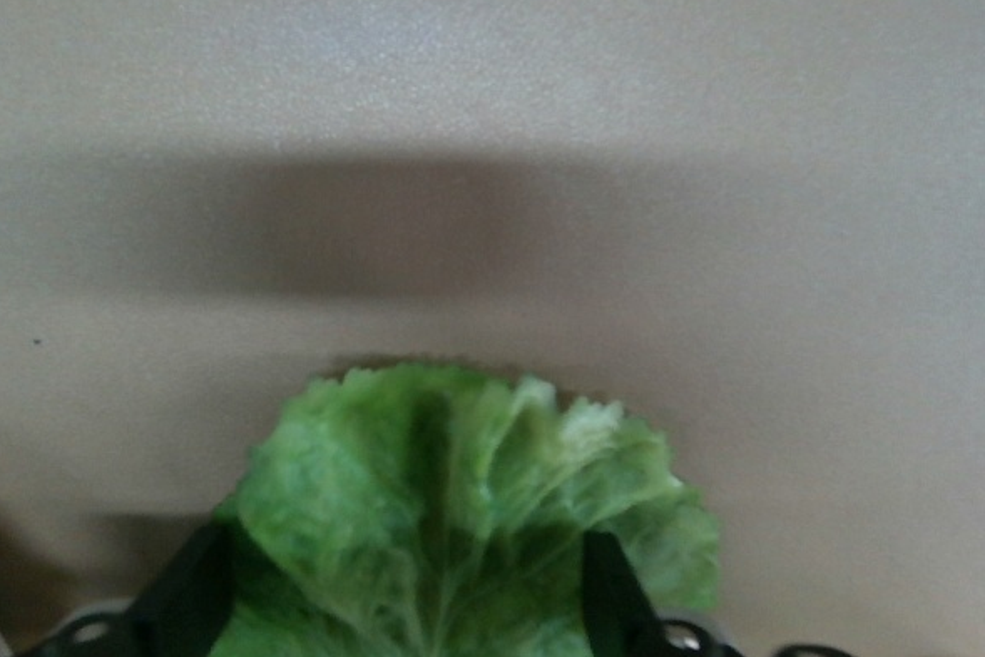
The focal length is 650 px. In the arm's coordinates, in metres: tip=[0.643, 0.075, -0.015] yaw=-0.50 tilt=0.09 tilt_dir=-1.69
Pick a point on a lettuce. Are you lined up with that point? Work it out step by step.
Lettuce: at (410, 512)
Going straight down, the gripper lands at: (411, 550)
Error right in the image: about 0.001 m
Error up in the image: about 0.023 m
Image right, in the arm's axes = (cos(yaw), sin(yaw)) = (cos(-0.50), sin(-0.50)) = (0.878, -0.479)
Image up, in the arm's axes = (-sin(yaw), cos(yaw)) = (0.479, 0.878)
Move = error right * image right + error up * image up = 0.001 * (0.878, -0.479) + 0.023 * (0.479, 0.878) = (0.012, 0.020) m
New position = tip + move = (0.643, 0.075) + (0.012, 0.020) = (0.655, 0.095) m
Length of the move = sqrt(0.012^2 + 0.020^2) = 0.023 m
Lined up (within 0.02 m)? 0.023 >= 0.02, so no
